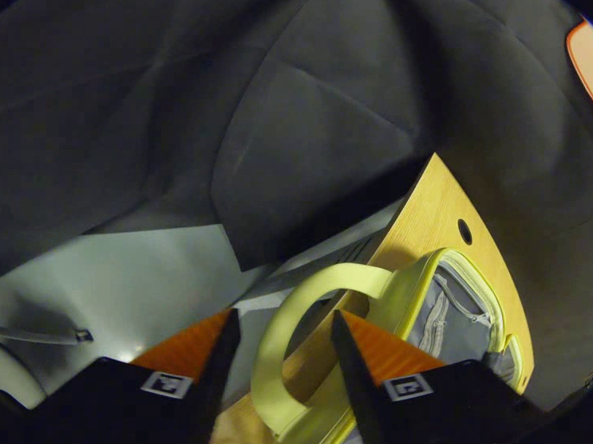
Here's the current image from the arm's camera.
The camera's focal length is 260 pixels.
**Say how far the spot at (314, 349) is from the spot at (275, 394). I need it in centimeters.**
The distance is about 6 centimeters.

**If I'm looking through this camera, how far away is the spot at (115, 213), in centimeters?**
Roughly 60 centimeters from the viewpoint.

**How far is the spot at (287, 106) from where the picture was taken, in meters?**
Close to 0.52 meters.

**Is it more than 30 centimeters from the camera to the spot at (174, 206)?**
yep

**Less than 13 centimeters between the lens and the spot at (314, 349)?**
nope

